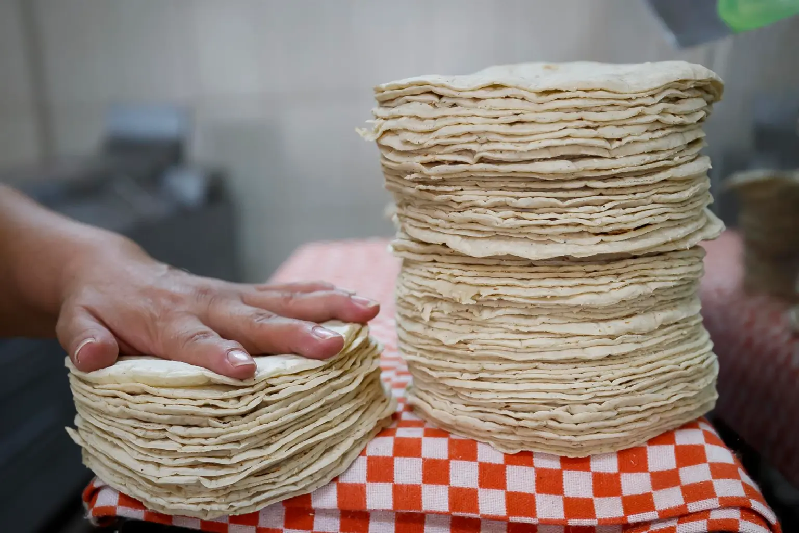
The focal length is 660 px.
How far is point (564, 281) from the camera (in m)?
0.269
